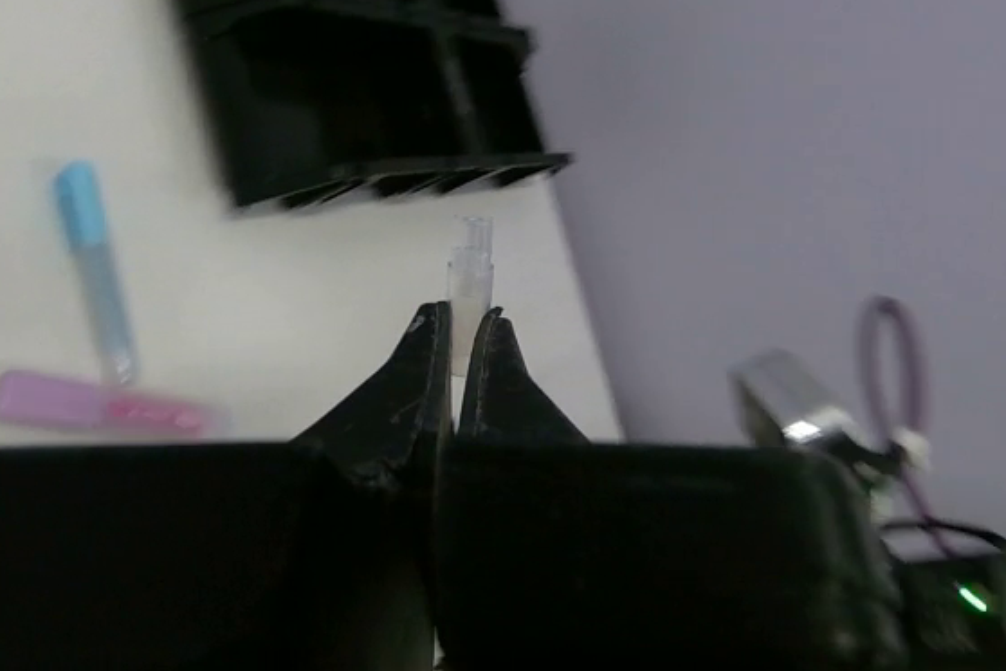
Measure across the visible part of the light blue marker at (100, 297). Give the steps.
True span ≈ 11.5 cm
Endpoints: (71, 162), (119, 382)
Apparent span = √((119 − 71)² + (382 − 162)²) = 225 px
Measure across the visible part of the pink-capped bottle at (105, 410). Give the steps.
True span ≈ 2.1 cm
Endpoints: (103, 431), (108, 388)
Apparent span = √((108 − 103)² + (431 − 388)²) = 43 px
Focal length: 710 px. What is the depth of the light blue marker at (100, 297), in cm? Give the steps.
Depth = focal length × true span / apparent span = 710 × 11.5 / 225 = 36.3 cm
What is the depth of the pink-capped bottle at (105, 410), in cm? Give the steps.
Depth = focal length × true span / apparent span = 710 × 2.1 / 43 = 34.7 cm
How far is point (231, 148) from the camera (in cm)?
41.8
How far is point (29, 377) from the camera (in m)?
0.321
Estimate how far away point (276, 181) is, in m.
0.416
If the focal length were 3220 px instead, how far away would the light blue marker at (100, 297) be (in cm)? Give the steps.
Depth = focal length × true span / apparent span = 3220 × 11.5 / 225 = 164.6 cm
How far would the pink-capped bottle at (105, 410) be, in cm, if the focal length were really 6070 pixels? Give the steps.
Depth = focal length × true span / apparent span = 6070 × 2.1 / 43 = 296.4 cm
